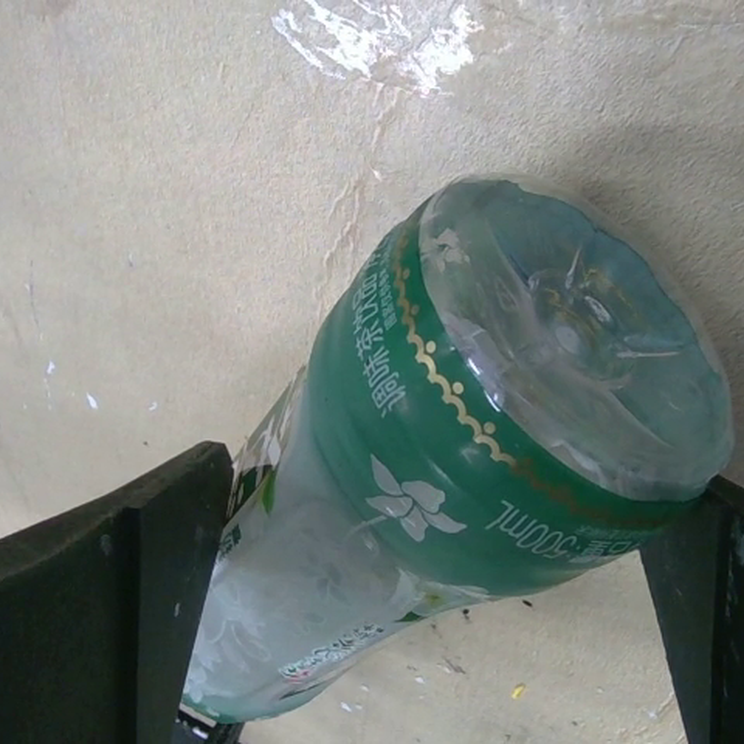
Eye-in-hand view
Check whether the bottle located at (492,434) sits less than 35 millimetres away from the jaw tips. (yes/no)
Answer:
no
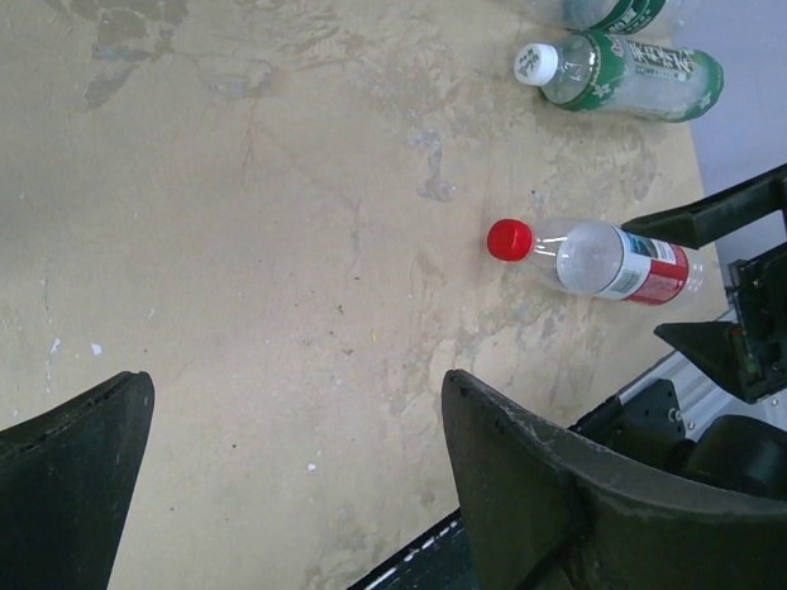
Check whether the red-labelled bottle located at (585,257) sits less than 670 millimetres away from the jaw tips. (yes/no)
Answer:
yes
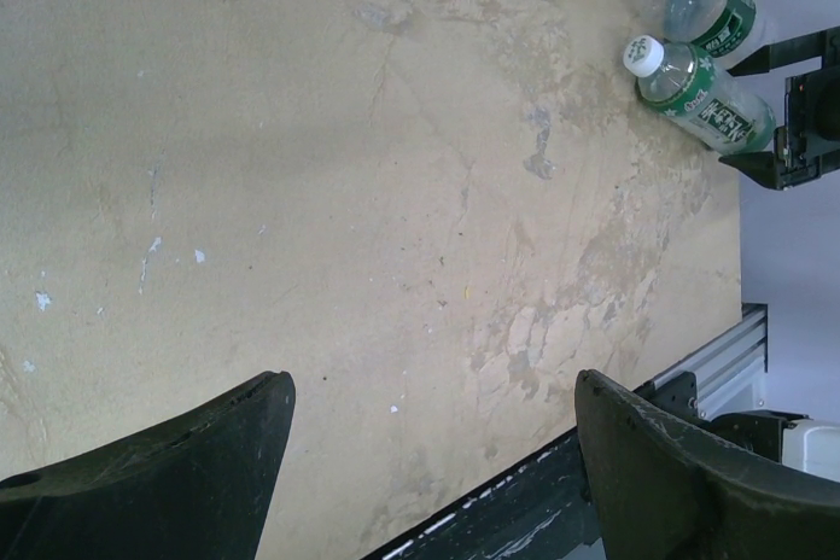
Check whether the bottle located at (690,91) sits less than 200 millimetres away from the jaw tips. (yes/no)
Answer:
no
